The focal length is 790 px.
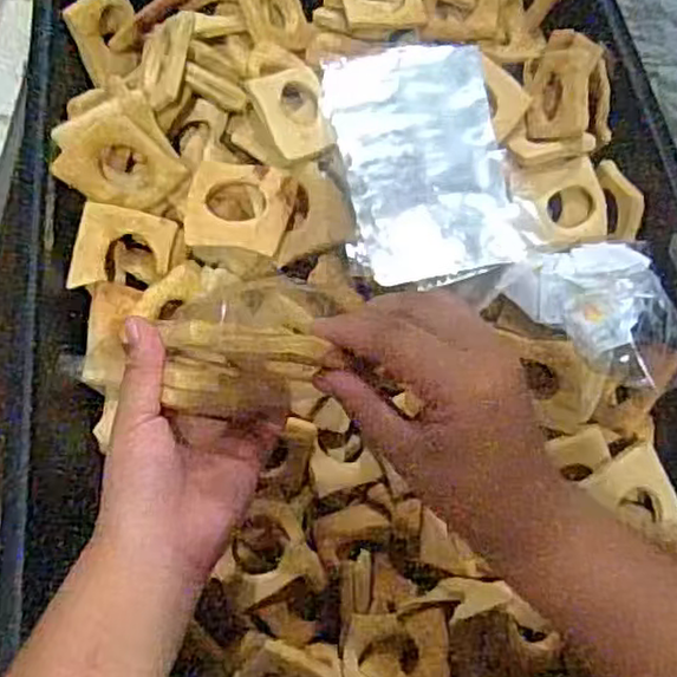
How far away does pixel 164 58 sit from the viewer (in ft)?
1.59

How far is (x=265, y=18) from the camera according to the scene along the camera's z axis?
0.54m

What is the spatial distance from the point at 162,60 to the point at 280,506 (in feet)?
0.93

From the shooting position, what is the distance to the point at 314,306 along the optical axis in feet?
1.62

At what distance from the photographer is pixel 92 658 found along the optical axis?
0.32 m

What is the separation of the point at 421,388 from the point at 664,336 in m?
0.22

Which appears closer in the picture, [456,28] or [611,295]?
[611,295]

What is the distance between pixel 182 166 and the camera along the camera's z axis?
49.0 centimetres

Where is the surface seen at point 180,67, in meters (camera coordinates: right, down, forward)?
(-0.097, -0.165, 0.477)

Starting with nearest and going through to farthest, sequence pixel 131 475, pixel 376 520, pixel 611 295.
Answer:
pixel 131 475, pixel 611 295, pixel 376 520

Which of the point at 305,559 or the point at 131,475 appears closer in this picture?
the point at 131,475

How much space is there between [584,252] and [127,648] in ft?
1.07

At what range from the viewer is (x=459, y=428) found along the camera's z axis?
30.8 cm

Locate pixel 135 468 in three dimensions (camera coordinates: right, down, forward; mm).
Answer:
(-89, 56, 356)

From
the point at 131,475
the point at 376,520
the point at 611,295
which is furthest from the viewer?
the point at 376,520

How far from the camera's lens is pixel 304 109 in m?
0.51

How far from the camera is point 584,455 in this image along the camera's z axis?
0.48 metres

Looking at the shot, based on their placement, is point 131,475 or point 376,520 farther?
point 376,520

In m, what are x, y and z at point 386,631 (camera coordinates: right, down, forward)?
(0.029, 0.171, 0.479)

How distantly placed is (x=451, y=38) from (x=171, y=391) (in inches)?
12.99

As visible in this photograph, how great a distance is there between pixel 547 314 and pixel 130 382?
0.25m

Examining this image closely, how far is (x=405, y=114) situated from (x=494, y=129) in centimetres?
6.1

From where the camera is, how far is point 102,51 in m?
0.55
